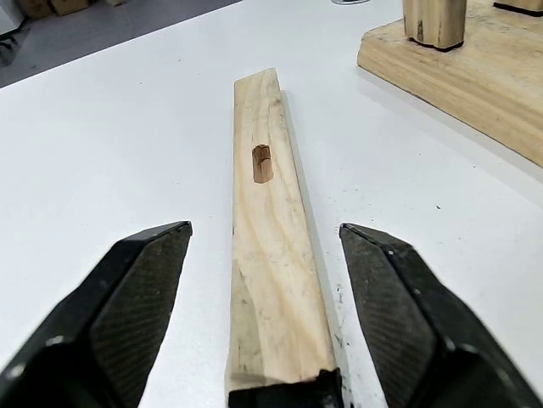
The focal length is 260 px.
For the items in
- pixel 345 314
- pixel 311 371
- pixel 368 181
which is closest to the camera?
pixel 311 371

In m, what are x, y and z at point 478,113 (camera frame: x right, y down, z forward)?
(0.129, -0.064, 0.159)

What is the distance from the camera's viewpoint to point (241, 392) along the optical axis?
0.087 metres

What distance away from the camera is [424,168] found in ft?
0.504

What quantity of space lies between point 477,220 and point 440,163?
0.042 meters

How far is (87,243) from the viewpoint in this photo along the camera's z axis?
0.518 feet

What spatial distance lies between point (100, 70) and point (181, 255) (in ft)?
1.116

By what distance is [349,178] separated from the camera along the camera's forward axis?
0.158 meters

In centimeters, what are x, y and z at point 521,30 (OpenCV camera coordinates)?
(18.5, -13.8, 18.3)

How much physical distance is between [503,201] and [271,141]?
0.419 ft

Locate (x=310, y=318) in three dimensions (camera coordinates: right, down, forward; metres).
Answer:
(0.014, 0.037, 0.093)

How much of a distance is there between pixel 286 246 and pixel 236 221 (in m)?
0.030

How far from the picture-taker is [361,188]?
0.152 m

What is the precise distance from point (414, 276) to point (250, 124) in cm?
13.5

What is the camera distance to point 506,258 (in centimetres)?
11.6

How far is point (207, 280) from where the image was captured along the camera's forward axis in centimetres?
13.1

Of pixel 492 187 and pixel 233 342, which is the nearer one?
pixel 233 342

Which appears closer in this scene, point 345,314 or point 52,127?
point 345,314

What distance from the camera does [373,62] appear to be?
0.213m

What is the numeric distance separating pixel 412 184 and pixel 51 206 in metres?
0.240

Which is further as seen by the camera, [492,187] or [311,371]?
[492,187]

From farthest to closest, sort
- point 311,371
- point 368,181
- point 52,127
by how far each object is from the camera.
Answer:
point 52,127, point 368,181, point 311,371

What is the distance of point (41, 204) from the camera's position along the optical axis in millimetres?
185
